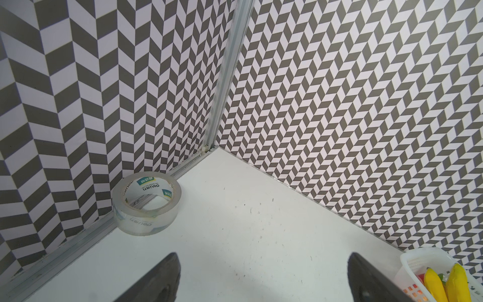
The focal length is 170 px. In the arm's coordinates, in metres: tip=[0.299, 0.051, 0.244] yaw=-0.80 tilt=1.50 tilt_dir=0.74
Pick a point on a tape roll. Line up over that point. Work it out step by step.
Tape roll: at (141, 222)
Going straight down, the gripper lands: below the picture
Gap right in the picture ~ -0.125 m
Gap up in the picture ~ 0.142 m
Picture right, in the arm's axes = (cos(yaw), sin(yaw)) = (cos(-0.80), sin(-0.80)) = (0.697, -0.717)
Picture up, in the arm's axes = (-sin(yaw), cos(yaw)) = (0.717, 0.697)
Move = gap right * picture right + gap up * picture up = -0.125 * (0.697, -0.717) + 0.142 * (0.717, 0.697) = (0.015, 0.189) m
Goal = tip + move = (0.299, 0.051) + (0.015, 0.189) = (0.314, 0.240) m
Length of the move = sqrt(0.015**2 + 0.189**2) = 0.190 m
Lined up before the move (within 0.02 m)? 0.190 >= 0.02, so no
